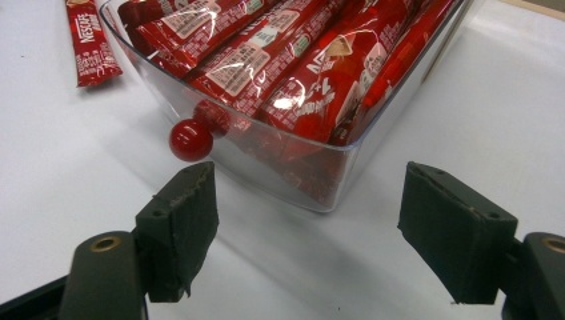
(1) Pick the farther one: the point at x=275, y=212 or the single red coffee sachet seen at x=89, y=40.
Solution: the single red coffee sachet seen at x=89, y=40
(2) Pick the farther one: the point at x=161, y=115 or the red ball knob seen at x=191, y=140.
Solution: the point at x=161, y=115
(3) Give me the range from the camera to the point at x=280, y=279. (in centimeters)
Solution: 11.9 centimeters
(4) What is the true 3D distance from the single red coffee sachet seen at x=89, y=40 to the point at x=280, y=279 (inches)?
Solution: 7.5 inches
